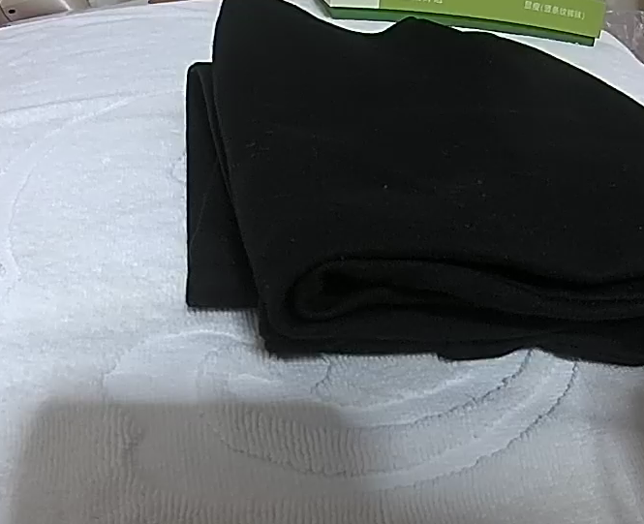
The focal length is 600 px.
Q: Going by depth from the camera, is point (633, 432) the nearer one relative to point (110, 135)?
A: Yes.
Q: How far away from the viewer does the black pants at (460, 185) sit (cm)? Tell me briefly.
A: The depth of the black pants at (460, 185) is 15.8 centimeters.
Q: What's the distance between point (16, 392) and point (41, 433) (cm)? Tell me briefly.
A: The distance separating point (16, 392) and point (41, 433) is roughly 1.7 centimeters.
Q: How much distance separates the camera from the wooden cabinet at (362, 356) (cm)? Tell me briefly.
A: I don't see any wooden cabinet in this image.
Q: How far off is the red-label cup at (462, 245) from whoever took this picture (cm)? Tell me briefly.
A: No red-label cup in view, so I can't say.
